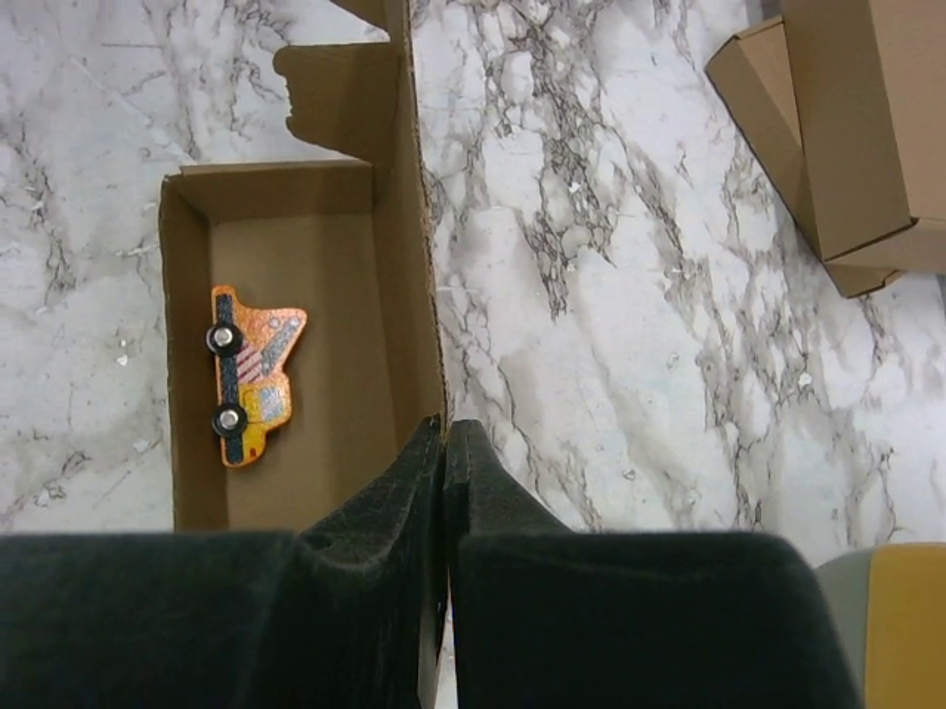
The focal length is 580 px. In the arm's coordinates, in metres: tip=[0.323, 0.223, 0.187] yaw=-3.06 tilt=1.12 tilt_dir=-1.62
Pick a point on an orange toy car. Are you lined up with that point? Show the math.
Orange toy car: pixel (252, 340)
Going straight down, the gripper lands at: (370, 459)
Error right in the image ≈ -0.062 m
Error up in the image ≈ 0.056 m
Image right, in the arm's axes = (cos(yaw), sin(yaw)) = (cos(-3.06), sin(-3.06)) = (-0.997, -0.082)
Image up, in the arm's axes = (-sin(yaw), cos(yaw)) = (0.082, -0.997)
Move = error right · image right + error up · image up = -0.062 · (-0.997, -0.082) + 0.056 · (0.082, -0.997) = (0.066, -0.051) m
Goal = tip + move = (0.323, 0.223) + (0.066, -0.051) = (0.389, 0.172) m
Distance to move = √(0.066² + (-0.051)²) = 0.083 m
Lined up (within 0.02 m)? 0.083 ≥ 0.02, so no
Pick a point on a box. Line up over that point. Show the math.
Box: pixel (320, 237)
Going straight down, the gripper lands at: (370, 459)
Error right in the image ≈ -0.032 m
Error up in the image ≈ 0.119 m
Image right, in the arm's axes = (cos(yaw), sin(yaw)) = (cos(-3.06), sin(-3.06)) = (-0.997, -0.082)
Image up, in the arm's axes = (-sin(yaw), cos(yaw)) = (0.082, -0.997)
Move = error right · image right + error up · image up = -0.032 · (-0.997, -0.082) + 0.119 · (0.082, -0.997) = (0.042, -0.116) m
Goal = tip + move = (0.323, 0.223) + (0.042, -0.116) = (0.365, 0.107) m
Distance to move = √(0.042² + (-0.116)²) = 0.123 m
Already lined up (within 0.02 m)? 0.123 ≥ 0.02, so no
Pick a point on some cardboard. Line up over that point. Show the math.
Cardboard: pixel (868, 58)
Going straight down, the gripper lands at: (370, 459)
Error right in the image ≈ 0.278 m
Error up in the image ≈ 0.234 m
Image right, in the arm's axes = (cos(yaw), sin(yaw)) = (cos(-3.06), sin(-3.06)) = (-0.997, -0.082)
Image up, in the arm's axes = (-sin(yaw), cos(yaw)) = (0.082, -0.997)
Move = error right · image right + error up · image up = 0.278 · (-0.997, -0.082) + 0.234 · (0.082, -0.997) = (-0.258, -0.256) m
Goal = tip + move = (0.323, 0.223) + (-0.258, -0.256) = (0.065, -0.033) m
Distance to move = √((-0.258)² + (-0.256)²) = 0.363 m
Already lined up (within 0.02 m)? 0.363 ≥ 0.02, so no
